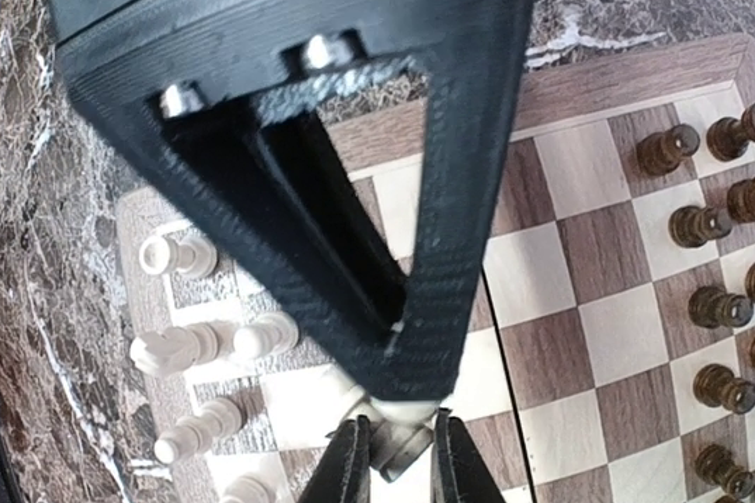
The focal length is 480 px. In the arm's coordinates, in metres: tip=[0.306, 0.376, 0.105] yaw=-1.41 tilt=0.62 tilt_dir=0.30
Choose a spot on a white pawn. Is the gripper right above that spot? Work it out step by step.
White pawn: at (220, 417)
Where the gripper would land: (420, 376)
Offset right in the image ≈ -0.072 m
Offset up in the image ≈ -0.019 m
Image right, in the arm's axes = (cos(yaw), sin(yaw)) = (cos(-1.41), sin(-1.41)) = (0.160, -0.987)
Image up, in the arm's axes = (-sin(yaw), cos(yaw)) = (0.987, 0.160)
Move = offset right × image right + offset up × image up = -0.072 × (0.160, -0.987) + (-0.019) × (0.987, 0.160) = (-0.030, 0.068) m
New position = tip + move = (0.306, 0.376) + (-0.030, 0.068) = (0.276, 0.444) m
Length of the move = √((-0.030)² + 0.068²) = 0.074 m
Lined up (within 0.02 m)? 0.074 ≥ 0.02, so no
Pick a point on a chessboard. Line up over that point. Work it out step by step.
Chessboard: at (585, 417)
Where the gripper would land: (420, 376)
Offset right in the image ≈ 0.058 m
Offset up in the image ≈ -0.018 m
Image right, in the arm's axes = (cos(yaw), sin(yaw)) = (cos(-1.41), sin(-1.41)) = (0.160, -0.987)
Image up, in the arm's axes = (-sin(yaw), cos(yaw)) = (0.987, 0.160)
Move = offset right × image right + offset up × image up = 0.058 × (0.160, -0.987) + (-0.018) × (0.987, 0.160) = (-0.008, -0.060) m
New position = tip + move = (0.306, 0.376) + (-0.008, -0.060) = (0.298, 0.316) m
Length of the move = √((-0.008)² + (-0.060)²) = 0.061 m
Lined up before moving (within 0.02 m)? 0.061 ≥ 0.02, so no
